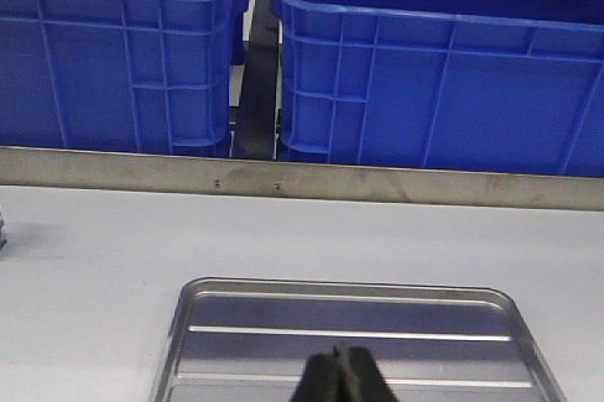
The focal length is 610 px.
For the fingers to line up with the grey metal tray at (454,350), the hand should shift 78 mm to the right.
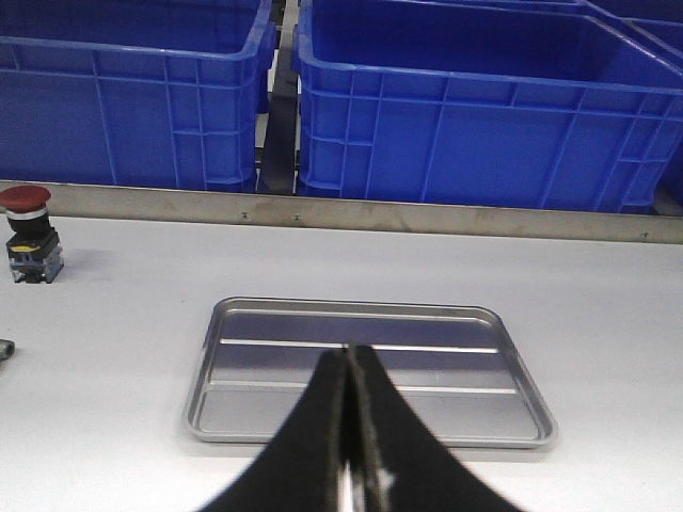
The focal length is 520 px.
For the fingers to line up with the grey metal tray at (451,360), the hand should shift 82 mm to the right.
